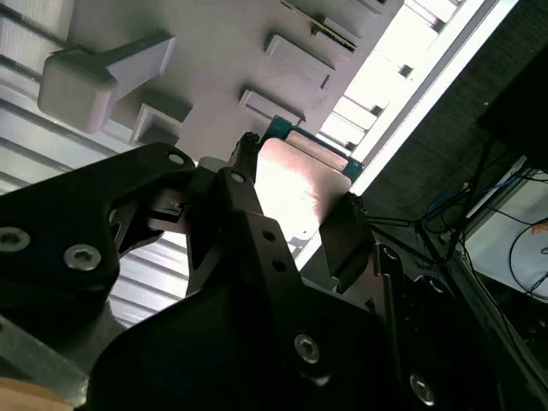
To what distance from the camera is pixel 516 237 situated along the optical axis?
124.9 cm

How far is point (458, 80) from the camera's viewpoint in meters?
1.076

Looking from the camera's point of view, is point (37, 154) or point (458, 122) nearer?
point (37, 154)

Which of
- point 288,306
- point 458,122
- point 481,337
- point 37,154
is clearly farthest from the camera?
point 458,122

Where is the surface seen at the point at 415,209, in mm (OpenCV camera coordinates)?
(570, 22, 1349)

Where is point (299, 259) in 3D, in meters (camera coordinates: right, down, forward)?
(0.031, 0.064, 0.396)

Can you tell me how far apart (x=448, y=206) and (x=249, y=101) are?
110.7 centimetres

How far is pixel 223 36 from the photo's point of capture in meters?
0.267

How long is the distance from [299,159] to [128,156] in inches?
2.65

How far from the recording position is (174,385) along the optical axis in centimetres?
5.4

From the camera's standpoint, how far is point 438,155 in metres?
1.220

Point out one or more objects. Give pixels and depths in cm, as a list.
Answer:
- grey fixture (214, 50): 27.3 cm
- cpu (292, 183): 14.4 cm

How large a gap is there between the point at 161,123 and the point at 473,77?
43.87 inches

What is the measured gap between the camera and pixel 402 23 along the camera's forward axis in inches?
10.49

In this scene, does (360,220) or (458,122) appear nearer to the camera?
(360,220)

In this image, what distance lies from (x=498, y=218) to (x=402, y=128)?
113.2 cm

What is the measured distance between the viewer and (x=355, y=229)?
13.5 centimetres

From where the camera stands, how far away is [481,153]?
121.1 centimetres
